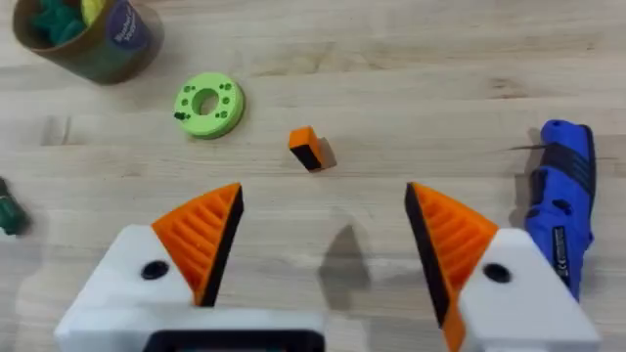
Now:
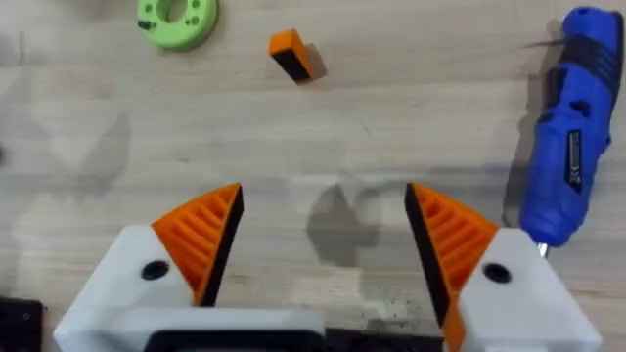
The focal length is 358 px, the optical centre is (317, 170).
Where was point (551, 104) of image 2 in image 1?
[536, 201]
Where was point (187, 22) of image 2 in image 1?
[217, 115]
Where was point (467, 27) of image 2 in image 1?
[459, 131]
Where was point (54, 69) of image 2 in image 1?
[92, 149]
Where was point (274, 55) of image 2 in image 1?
[292, 148]
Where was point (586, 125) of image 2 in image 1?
[568, 222]
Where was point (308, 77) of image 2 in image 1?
[320, 167]
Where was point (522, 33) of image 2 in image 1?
[507, 138]
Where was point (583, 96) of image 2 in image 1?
[563, 196]
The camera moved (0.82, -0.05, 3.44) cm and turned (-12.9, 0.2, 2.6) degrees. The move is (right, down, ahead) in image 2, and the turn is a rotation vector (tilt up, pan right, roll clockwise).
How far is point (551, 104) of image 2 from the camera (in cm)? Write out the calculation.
Same point in image 1: (536, 201)
Lens distortion: small
With the camera's turn undone = (536, 201) rotated by (12.9, -0.2, -2.6) degrees = (536, 110)
Disparity in x = 536 - 551 = -15 px
Pixels from centre = 536 - 317 = 219 px
Depth = (focal length * move right - pixels from centre * move ahead) / disparity = (358 * 0.82 - 219 * 3.44) / (-15) = (293.56 - 753.36) / (-15) = -459.8 / (-15) = 30.7 cm
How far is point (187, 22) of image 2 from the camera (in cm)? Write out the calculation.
Same point in image 1: (217, 115)
Lens distortion: small
With the camera's turn undone = (217, 115) rotated by (12.9, -0.2, -2.6) degrees = (205, 33)
Disparity in x = 205 - 187 = 18 px
Pixels from centre = 205 - 317 = -112 px
Depth = (focal length * move right - pixels from centre * move ahead) / disparity = (358 * 0.82 - (-112) * 3.44) / 18 = (293.56 - (-385.28)) / 18 = 678.84 / 18 = 37.7 cm
